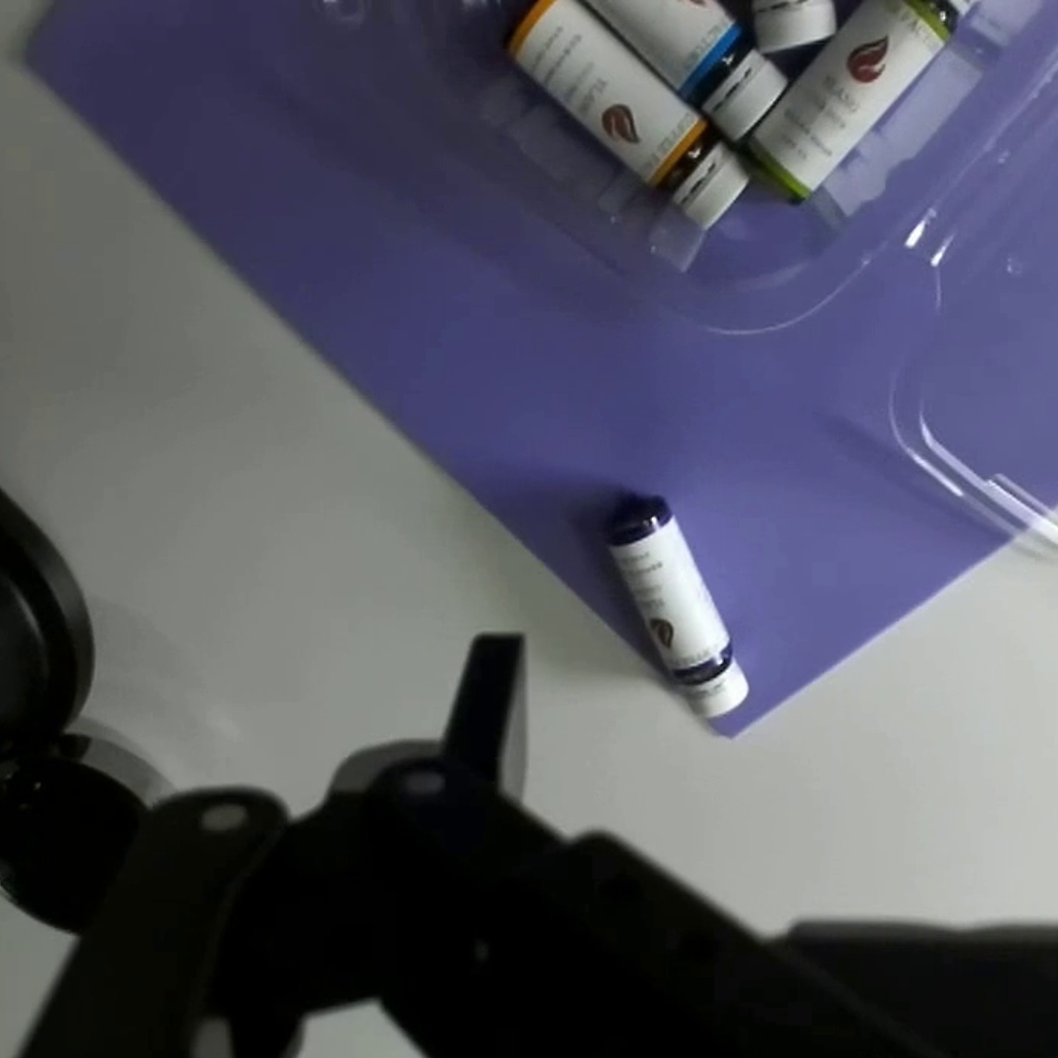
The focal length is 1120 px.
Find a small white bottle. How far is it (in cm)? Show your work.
Location: (565, 48)
Endpoints: (600, 140), (658, 78)
Size in the image = sqrt((658 - 600)^2 + (140 - 78)^2) = 85 px
Physical size: about 2.3 cm
Depth = focal length * physical size / size in the image = 1120 * 2.3 / 85 = 30.3 cm
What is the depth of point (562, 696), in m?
0.422
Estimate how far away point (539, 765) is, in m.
0.437
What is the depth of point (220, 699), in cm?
44.2
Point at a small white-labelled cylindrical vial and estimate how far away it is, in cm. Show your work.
Location: (648, 539)
Endpoints: (626, 500), (726, 712)
Size in the image = sqrt((726 - 626)^2 + (712 - 500)^2) = 234 px
Physical size: about 8.2 cm
Depth = focal length * physical size / size in the image = 1120 * 8.2 / 234 = 39.2 cm
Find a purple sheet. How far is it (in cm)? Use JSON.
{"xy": [573, 399], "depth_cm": 37.1}
